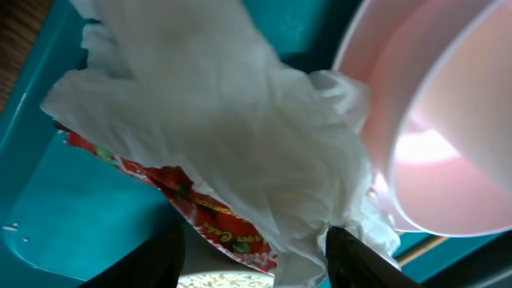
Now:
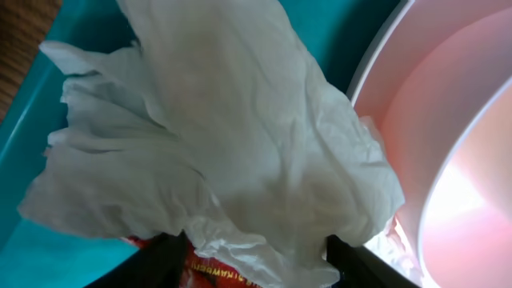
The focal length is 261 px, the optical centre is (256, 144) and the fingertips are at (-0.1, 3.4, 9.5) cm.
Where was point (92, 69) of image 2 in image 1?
[105, 19]
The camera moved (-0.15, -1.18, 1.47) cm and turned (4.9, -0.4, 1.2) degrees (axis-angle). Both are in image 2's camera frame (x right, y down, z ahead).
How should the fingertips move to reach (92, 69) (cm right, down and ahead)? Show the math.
Same point in image 1: (105, 19)
Lens distortion: small
Without the rotation = (105, 19) rotated by (-4.9, 0.4, -1.2) degrees = (110, 49)
Shift in y = 49 − 69 = -20 px
Pixels from centre = 49 − 144 = -95 px
Depth = (focal length × move down − pixels from centre × move ahead) ÷ shift = (261 × (-1.18) − (-95) × 1.47) ÷ (-20) = (-307.98 − (-139.65)) ÷ (-20) = -168.33 ÷ (-20) = 8.4 cm
Right of the camera = (x − centre x) × depth ÷ focal length = (92 − 256) × 8.4 ÷ 261 = -5.3 cm
Down from the camera = (y − centre y) × depth ÷ focal length = (69 − 144) × 8.4 ÷ 261 = -2.4 cm
From the fingertips = (right, down, depth) − fingertips = (-5.3, -2.4, 8.4) − (-0.1, 3.4, 9.5) = (-5.2, -5.8, -1.1) cm
Would closing now pinch that exact spot? no
